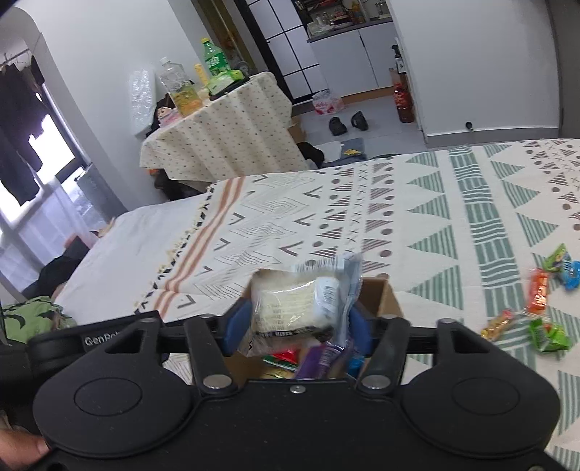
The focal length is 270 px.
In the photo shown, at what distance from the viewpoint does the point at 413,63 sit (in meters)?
1.086

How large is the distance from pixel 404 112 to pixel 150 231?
5.604ft

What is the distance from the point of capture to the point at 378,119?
1912 mm

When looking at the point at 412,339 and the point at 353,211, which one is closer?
the point at 412,339

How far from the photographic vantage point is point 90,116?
1.122m

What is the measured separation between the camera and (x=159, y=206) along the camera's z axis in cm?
97.4

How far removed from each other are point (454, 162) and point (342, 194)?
24.8 cm

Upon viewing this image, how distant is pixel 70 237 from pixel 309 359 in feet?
9.502

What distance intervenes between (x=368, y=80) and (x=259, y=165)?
2.034m

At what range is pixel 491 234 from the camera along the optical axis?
0.318 m

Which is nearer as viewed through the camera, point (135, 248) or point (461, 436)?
point (461, 436)

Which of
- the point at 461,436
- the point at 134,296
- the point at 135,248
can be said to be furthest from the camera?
the point at 135,248

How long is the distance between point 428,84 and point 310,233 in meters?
1.233

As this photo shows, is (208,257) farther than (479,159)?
Yes

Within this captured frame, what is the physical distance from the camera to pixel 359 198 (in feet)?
1.709

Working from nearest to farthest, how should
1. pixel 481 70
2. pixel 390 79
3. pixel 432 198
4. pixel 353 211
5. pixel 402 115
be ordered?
pixel 432 198
pixel 353 211
pixel 481 70
pixel 402 115
pixel 390 79

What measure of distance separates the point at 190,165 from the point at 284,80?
2.693 m

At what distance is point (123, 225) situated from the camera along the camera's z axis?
1010 mm

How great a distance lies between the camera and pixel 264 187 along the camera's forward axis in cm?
68.5

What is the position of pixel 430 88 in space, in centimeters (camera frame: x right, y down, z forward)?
(71.0, -80.3, 115.3)

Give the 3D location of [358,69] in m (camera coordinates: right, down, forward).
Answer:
(0.584, -1.621, 2.185)

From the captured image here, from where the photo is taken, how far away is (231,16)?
92.85 inches

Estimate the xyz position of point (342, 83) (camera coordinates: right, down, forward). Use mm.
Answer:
(443, -1545, 2347)
